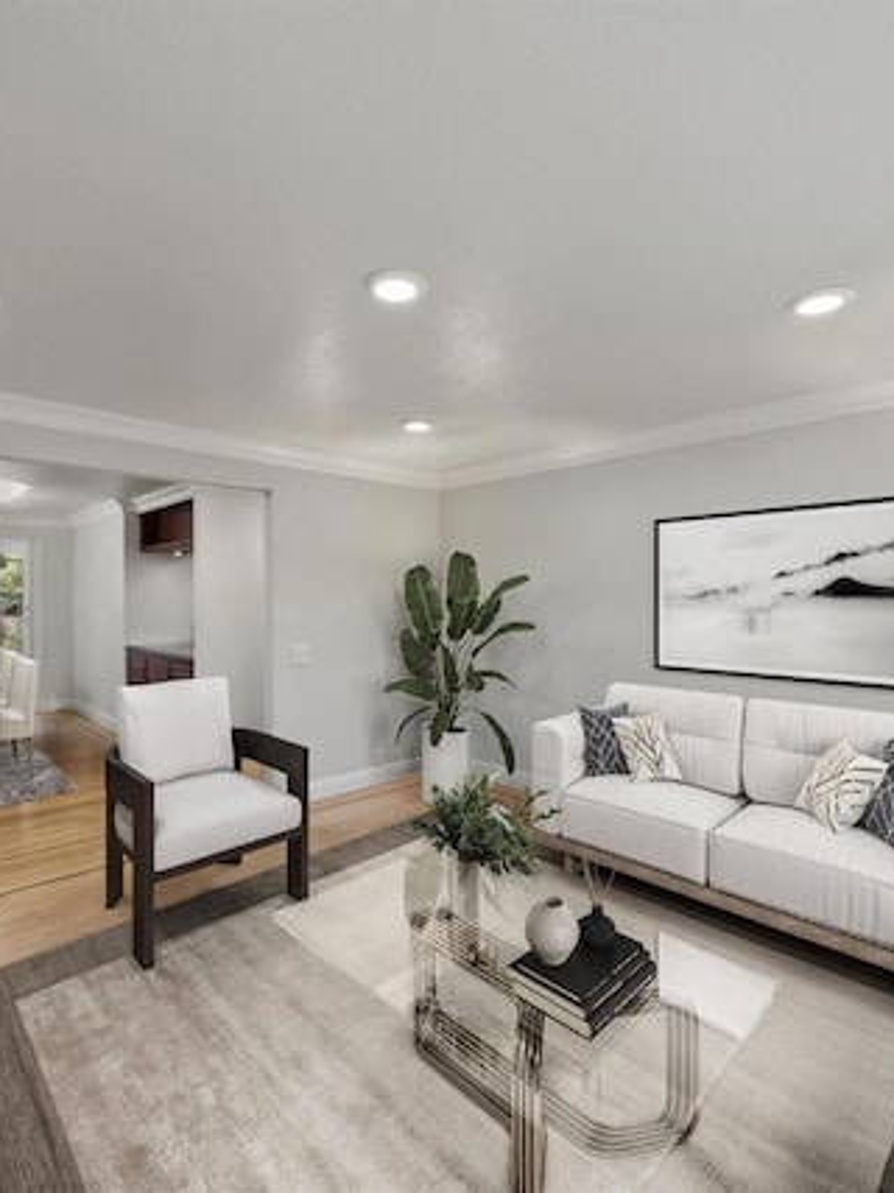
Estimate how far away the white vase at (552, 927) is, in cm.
180.3
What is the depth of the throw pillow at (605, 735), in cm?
338.1
